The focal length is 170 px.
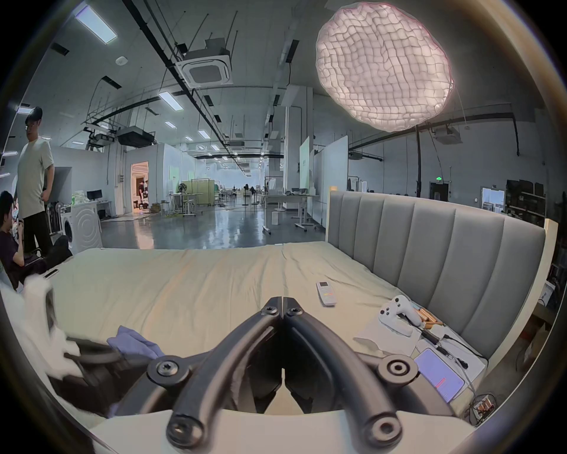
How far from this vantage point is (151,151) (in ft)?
16.671

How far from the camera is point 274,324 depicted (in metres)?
0.081

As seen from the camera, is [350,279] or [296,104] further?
[296,104]

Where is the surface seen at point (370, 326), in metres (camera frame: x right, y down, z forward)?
(0.245, 0.278, 0.377)

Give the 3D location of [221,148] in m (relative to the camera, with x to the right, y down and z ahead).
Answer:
(-2.812, -3.597, 6.779)

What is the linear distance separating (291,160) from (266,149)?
192.2 cm

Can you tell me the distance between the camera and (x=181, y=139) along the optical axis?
6.049m

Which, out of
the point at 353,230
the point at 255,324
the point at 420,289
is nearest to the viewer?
the point at 255,324

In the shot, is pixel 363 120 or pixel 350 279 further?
pixel 363 120

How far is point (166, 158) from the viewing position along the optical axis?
17.706ft

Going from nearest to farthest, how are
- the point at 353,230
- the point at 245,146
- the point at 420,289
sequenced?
1. the point at 420,289
2. the point at 353,230
3. the point at 245,146

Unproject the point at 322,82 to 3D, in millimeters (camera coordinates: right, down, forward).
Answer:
(263, -983, 846)

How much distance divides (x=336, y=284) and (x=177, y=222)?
15.874 ft

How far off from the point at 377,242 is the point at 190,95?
17.561 feet

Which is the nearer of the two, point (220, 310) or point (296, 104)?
point (220, 310)

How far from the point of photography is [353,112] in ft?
2.952

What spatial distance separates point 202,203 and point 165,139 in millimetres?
3592

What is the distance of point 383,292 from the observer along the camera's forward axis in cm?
52.4

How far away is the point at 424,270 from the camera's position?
16.21 inches

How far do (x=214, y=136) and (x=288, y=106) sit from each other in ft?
13.425

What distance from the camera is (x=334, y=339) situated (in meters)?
0.062

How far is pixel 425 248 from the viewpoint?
41.3 centimetres

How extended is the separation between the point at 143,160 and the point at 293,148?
6290 mm
